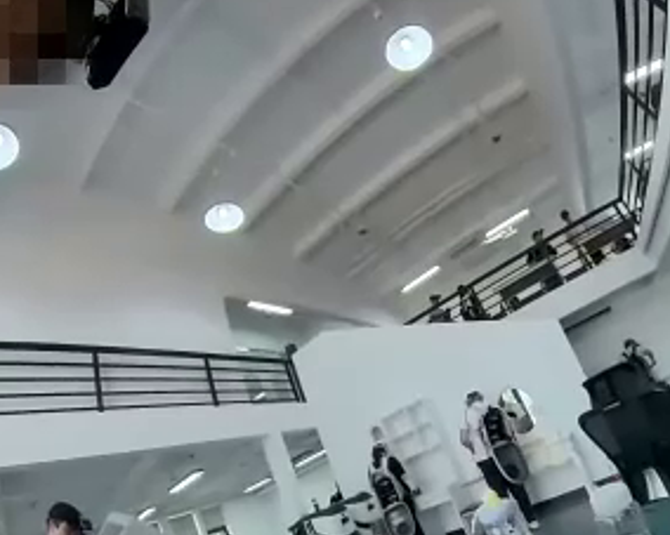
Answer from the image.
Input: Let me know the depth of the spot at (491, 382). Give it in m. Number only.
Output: 3.85
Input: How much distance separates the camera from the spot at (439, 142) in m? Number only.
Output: 6.66
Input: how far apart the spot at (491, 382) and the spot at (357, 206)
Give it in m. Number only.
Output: 4.62
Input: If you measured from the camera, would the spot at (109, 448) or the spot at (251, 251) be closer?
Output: spot at (109, 448)
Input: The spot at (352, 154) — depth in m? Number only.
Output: 6.78
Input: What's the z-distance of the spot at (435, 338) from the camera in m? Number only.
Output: 4.56
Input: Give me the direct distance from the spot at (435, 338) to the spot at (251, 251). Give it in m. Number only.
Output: 4.29
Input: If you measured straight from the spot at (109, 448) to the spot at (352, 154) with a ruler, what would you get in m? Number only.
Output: 5.79
